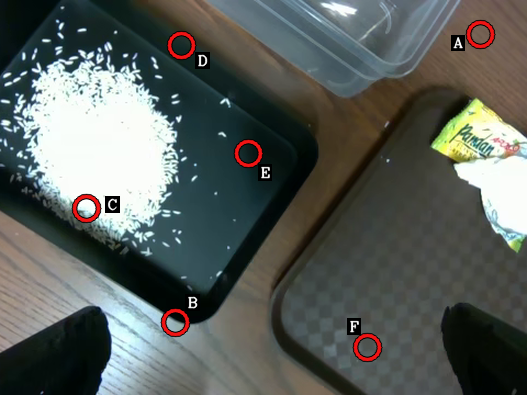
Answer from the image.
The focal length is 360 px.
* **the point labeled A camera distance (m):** 0.361
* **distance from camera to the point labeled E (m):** 0.326
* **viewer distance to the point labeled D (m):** 0.307
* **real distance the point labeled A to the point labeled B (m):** 0.416
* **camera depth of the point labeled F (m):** 0.332
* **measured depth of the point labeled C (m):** 0.309
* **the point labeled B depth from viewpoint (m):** 0.316
